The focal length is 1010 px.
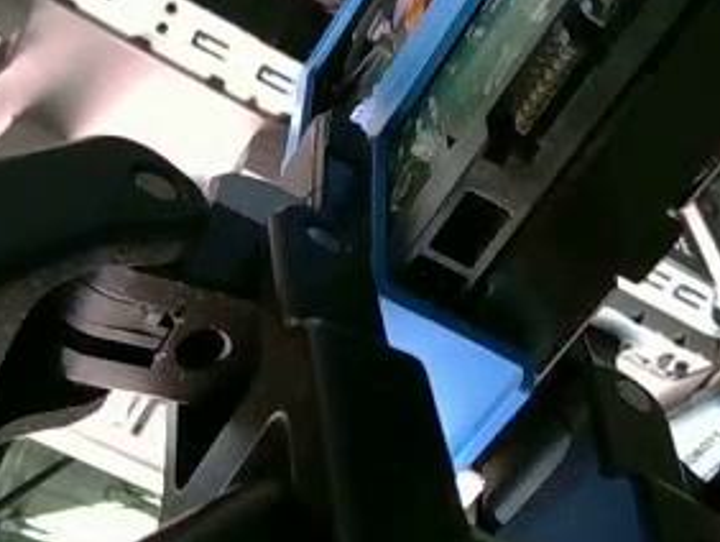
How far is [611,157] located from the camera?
0.399 feet

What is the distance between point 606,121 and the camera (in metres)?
0.120

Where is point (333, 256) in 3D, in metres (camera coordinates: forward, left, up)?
(0.116, 0.003, 0.002)

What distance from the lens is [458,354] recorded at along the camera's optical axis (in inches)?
5.18

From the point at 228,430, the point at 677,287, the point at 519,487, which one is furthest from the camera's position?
the point at 677,287

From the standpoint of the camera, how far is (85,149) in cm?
10.8

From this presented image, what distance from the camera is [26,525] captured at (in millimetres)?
1771

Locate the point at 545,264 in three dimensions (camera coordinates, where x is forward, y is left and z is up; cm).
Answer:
(12.9, -2.4, 0.1)

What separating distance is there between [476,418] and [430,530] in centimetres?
5.6

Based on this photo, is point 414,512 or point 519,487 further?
point 519,487

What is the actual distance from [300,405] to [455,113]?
0.061 m

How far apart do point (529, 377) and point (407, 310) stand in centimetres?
1.9

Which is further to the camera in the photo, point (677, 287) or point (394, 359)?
point (677, 287)

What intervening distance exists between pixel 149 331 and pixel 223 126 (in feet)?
1.315

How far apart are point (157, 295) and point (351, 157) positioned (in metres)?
0.046

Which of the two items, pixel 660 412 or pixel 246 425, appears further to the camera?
pixel 660 412

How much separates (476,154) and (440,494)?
0.054 meters

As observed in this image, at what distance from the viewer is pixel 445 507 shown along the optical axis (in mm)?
84

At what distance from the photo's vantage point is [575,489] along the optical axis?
0.118 metres

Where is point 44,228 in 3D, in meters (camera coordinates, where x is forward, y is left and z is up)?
(0.095, 0.030, 0.004)

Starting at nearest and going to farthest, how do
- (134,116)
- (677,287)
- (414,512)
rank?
(414,512) < (677,287) < (134,116)

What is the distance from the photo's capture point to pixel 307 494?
8.3 cm

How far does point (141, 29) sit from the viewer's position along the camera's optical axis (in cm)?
30.7
